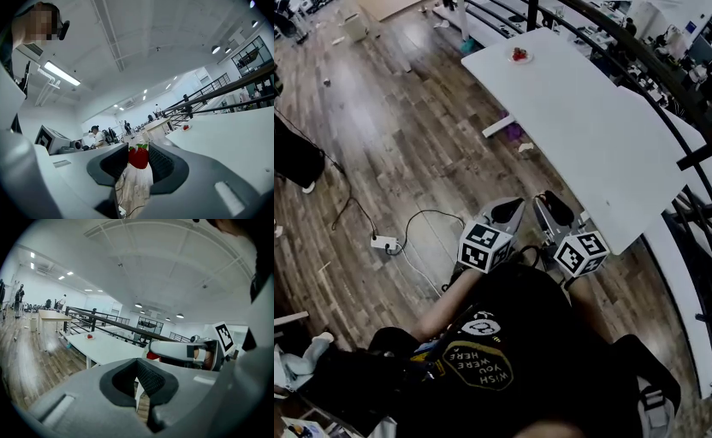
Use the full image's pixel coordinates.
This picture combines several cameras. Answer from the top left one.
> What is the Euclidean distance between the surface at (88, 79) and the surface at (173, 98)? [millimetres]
approximately 5717 millimetres
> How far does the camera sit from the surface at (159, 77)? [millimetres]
approximately 2843 millimetres
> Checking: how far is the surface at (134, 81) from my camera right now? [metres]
approximately 2.830 metres
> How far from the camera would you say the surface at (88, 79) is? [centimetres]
approximately 239.3 centimetres
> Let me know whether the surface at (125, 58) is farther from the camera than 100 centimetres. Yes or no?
yes
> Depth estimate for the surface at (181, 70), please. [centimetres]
approximately 283.4 centimetres
